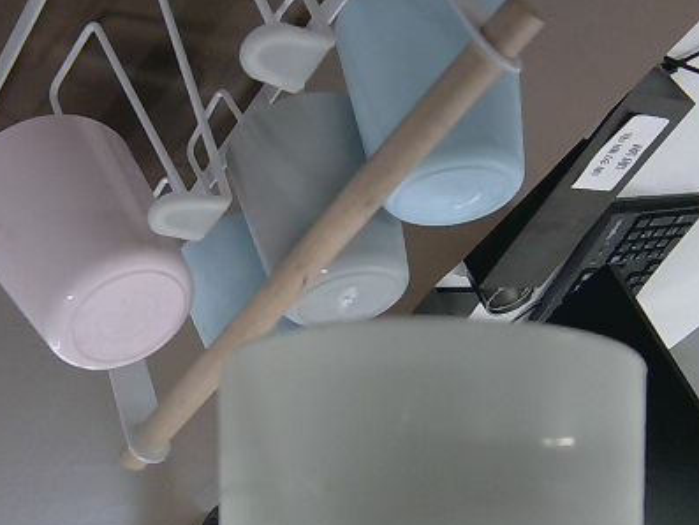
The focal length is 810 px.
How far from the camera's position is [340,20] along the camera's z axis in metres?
0.339

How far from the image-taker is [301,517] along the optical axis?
0.322ft

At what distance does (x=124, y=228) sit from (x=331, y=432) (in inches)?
8.24

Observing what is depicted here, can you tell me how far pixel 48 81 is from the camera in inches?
15.66

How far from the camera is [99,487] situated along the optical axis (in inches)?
28.11

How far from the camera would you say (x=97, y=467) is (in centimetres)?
68.9

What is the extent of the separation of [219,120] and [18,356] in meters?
0.225

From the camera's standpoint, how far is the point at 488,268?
74.5cm

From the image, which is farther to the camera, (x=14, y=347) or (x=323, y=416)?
(x=14, y=347)

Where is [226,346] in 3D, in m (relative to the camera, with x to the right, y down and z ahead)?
(-0.047, 0.032, 0.308)

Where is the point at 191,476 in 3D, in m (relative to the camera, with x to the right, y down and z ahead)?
(-0.150, 0.202, 0.761)

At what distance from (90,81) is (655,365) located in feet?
1.469

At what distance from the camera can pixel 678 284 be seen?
1064 mm

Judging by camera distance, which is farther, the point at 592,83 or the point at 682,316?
the point at 682,316

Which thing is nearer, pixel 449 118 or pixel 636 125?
pixel 449 118

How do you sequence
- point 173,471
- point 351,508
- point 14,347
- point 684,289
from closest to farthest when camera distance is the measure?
point 351,508 < point 14,347 < point 173,471 < point 684,289

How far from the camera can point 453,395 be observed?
0.312ft

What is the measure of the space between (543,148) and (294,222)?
0.303 metres

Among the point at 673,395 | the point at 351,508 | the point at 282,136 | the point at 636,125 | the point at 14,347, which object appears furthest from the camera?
the point at 636,125

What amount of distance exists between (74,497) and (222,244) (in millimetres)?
430

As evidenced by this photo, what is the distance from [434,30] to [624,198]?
2.002ft

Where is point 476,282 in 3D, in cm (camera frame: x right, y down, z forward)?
(11.9, 1.9, 76.2)

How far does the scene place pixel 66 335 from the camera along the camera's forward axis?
28.7cm
